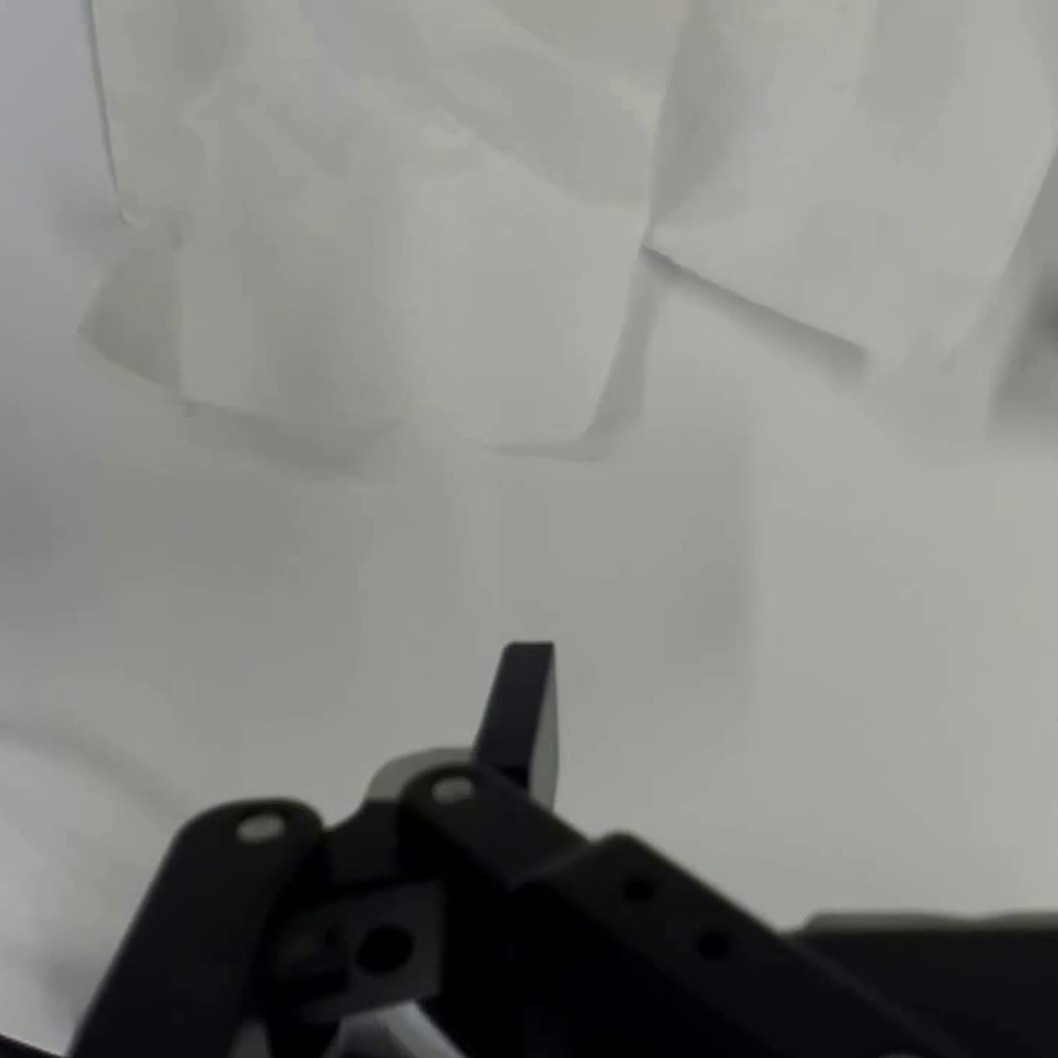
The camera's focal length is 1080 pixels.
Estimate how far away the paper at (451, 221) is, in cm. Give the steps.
Physical span ~ 19.1 cm
Edges: (128, 221), (1021, 221)
Apparent span = 1021 - 128 = 893 px
Distance from the camera = focal length * physical span / apparent span = 1080 * 19.1 / 893 = 23.1 cm
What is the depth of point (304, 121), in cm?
22.7
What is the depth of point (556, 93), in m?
0.207
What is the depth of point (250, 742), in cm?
30.3
